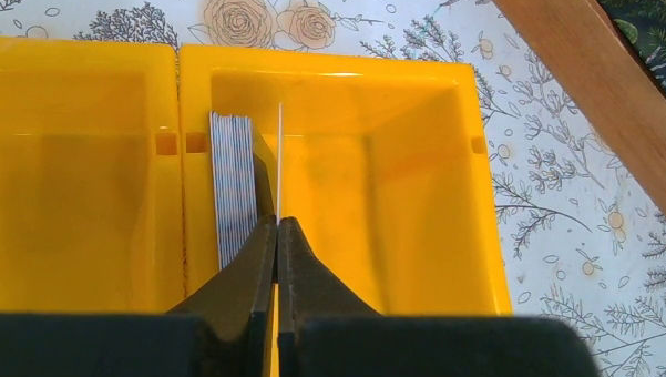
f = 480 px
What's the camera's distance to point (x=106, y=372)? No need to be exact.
Estimated at 0.03 metres.
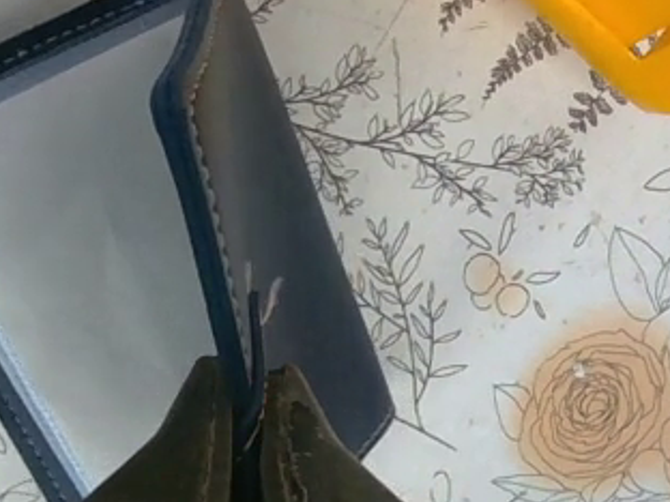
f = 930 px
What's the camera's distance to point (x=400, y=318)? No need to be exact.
Estimated at 0.21 metres.
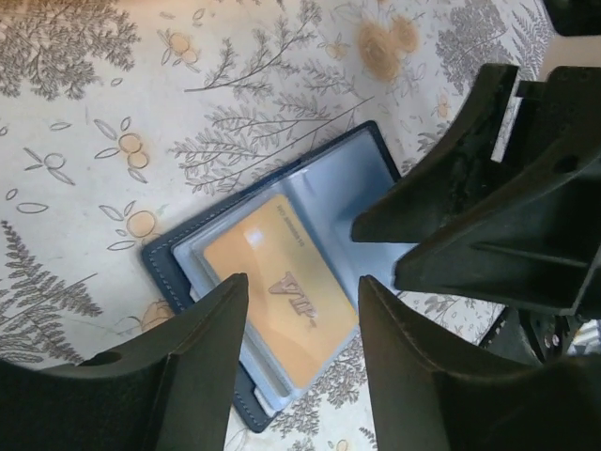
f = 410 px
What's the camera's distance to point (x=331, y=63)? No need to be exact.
Estimated at 0.27 metres.
